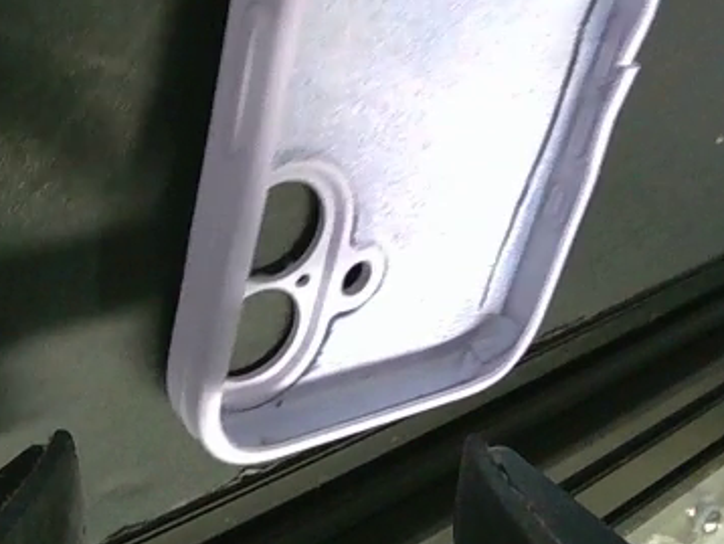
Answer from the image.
Find the depth of point x=367, y=87.
A) 11.2 cm
B) 3.6 cm
C) 6.3 cm
D) 19.9 cm
A
Estimate how far from the lens point x=656, y=439 is.
A) 25.4 cm
B) 12.0 cm
A
Calculate the distance from point x=367, y=87 to point x=278, y=387.
A) 4.9 cm
B) 2.5 cm
A
If I'm looking through this camera, how far away is point x=336, y=346?
A) 13.3 cm
B) 20.0 cm
A
How far off is point x=617, y=225 from whoever took this picture?
A) 55.1 cm
B) 31.6 cm
C) 18.1 cm
C
How much distance separates the camera from point x=278, y=387?
A) 12.8 cm
B) 26.1 cm
A
How far away from the viewer does point x=340, y=13 sit?
A) 22.3 cm
B) 4.8 cm
C) 10.3 cm
C
